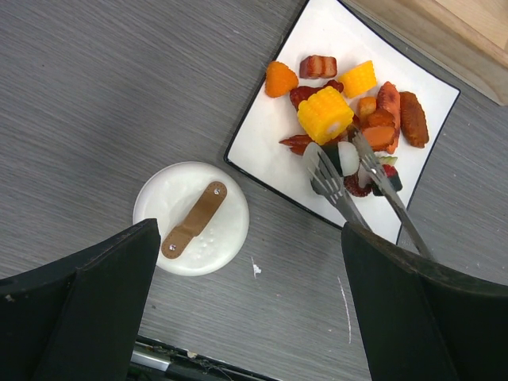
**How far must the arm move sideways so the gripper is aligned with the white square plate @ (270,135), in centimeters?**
1.8cm to the right

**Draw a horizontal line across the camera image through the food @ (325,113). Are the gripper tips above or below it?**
below

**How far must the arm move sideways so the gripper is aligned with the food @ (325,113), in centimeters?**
6.5cm to the right

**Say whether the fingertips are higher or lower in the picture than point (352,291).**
higher

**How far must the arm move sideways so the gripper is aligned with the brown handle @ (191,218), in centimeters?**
5.1cm to the left

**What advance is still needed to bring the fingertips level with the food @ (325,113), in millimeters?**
150mm

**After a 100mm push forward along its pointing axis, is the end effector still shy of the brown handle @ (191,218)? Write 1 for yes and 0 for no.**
0

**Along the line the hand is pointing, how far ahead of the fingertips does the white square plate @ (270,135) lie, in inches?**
6.3in

